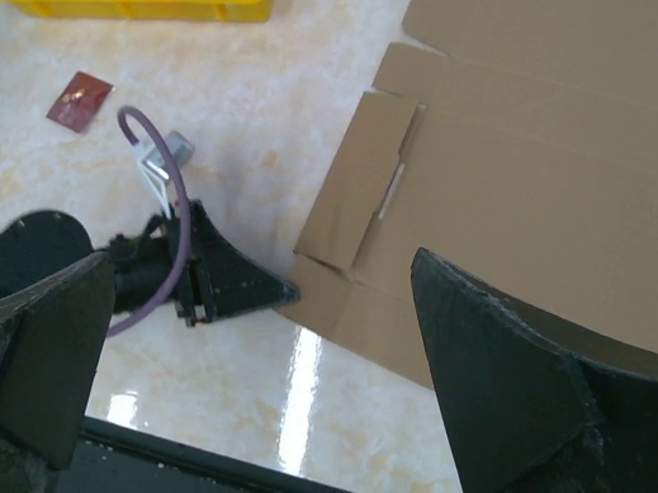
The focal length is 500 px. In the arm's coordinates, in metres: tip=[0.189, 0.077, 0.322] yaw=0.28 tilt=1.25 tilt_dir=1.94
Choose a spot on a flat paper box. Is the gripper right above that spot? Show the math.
Flat paper box: pixel (555, 138)
Spot straight below the gripper: (354, 339)
Gap right in the picture ≈ 0.190 m
Gap up in the picture ≈ 0.170 m
Picture right, in the arm's axes = (cos(yaw), sin(yaw)) = (cos(0.28), sin(0.28)) = (0.961, 0.276)
Picture up, in the arm's axes = (-sin(yaw), cos(yaw)) = (-0.276, 0.961)
Move = gap right × picture right + gap up × picture up = 0.190 × (0.961, 0.276) + 0.170 × (-0.276, 0.961) = (0.136, 0.216) m
New position = tip + move = (0.189, 0.077) + (0.136, 0.216) = (0.325, 0.293) m
Length of the move = √(0.136² + 0.216²) = 0.255 m
Lined up (within 0.02 m)? 0.255 ≥ 0.02, so no
